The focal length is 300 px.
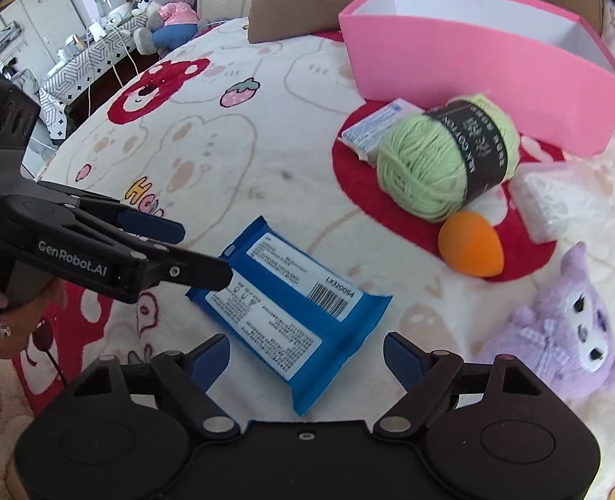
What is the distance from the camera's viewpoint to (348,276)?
0.653 feet

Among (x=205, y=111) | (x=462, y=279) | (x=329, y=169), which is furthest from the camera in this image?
(x=205, y=111)

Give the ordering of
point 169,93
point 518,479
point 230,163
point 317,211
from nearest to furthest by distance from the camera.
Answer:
point 518,479 → point 317,211 → point 230,163 → point 169,93

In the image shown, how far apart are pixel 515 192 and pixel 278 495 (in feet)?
0.82

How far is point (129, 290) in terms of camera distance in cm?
9.9

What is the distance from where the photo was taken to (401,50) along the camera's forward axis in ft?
0.73

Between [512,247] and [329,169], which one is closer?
[512,247]

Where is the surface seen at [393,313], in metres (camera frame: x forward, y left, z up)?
(0.178, -0.053, -0.039)

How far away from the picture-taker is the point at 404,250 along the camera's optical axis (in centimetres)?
19.9

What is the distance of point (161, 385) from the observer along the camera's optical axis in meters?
0.07

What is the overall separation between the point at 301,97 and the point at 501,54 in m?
0.23

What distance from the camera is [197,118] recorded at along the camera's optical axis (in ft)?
1.23

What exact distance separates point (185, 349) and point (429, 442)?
7.23 inches

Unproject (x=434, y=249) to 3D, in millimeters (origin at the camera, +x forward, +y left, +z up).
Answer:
(193, -87, 1)

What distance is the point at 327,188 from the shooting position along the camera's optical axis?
247 mm

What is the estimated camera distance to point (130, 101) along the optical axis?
1.597 feet

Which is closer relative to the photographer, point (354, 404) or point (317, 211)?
point (354, 404)

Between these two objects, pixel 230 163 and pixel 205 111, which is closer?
pixel 230 163

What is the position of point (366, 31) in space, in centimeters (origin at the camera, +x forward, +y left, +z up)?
(21.9, -5.4, 20.4)

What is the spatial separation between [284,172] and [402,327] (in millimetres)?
173

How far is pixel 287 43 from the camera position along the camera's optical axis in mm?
441

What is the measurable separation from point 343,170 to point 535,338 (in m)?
0.20

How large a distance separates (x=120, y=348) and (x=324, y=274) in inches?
7.37
